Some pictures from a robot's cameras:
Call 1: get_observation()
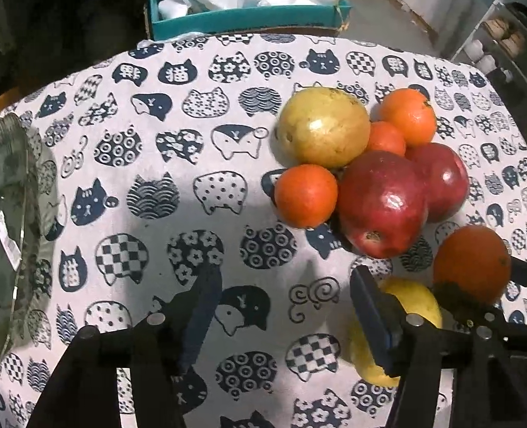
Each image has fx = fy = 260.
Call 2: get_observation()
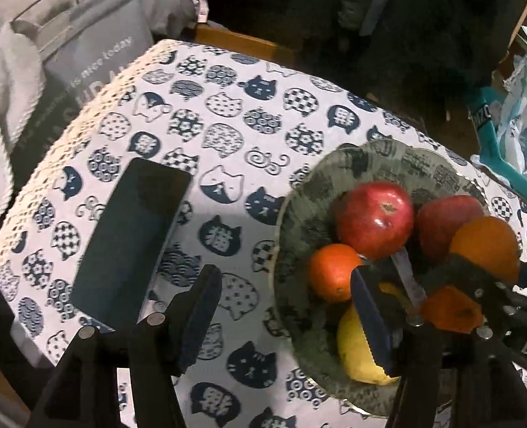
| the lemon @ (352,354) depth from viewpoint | 15 cm |
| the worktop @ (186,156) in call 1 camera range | 19 cm |
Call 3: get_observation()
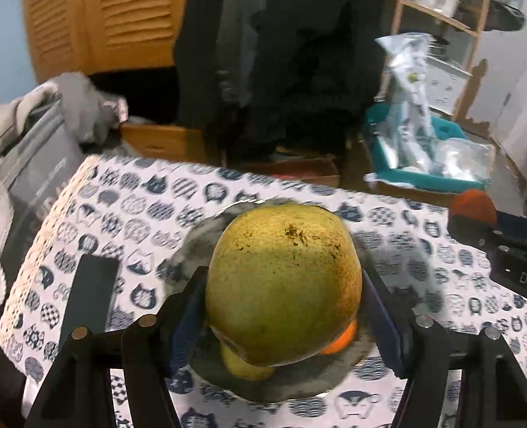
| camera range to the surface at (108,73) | 66 cm |
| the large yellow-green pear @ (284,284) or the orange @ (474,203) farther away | The orange |
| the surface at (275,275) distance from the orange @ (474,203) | 16 cm |
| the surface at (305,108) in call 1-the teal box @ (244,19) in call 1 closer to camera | The surface at (305,108) in call 1 |
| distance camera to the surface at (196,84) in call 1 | 21 cm |
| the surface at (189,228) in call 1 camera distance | 17 cm |
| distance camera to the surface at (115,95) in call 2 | 25 cm |
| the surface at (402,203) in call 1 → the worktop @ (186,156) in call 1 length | 16 cm |
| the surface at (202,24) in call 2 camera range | 59 cm |
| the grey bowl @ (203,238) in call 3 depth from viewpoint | 34 cm |
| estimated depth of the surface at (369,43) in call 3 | 42 cm |
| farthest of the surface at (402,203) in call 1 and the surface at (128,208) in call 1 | The surface at (128,208) in call 1 |
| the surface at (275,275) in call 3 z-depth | 8 cm |
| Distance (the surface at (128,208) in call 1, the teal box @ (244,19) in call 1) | 34 cm |
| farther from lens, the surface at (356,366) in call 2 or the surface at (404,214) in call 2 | The surface at (404,214) in call 2 |
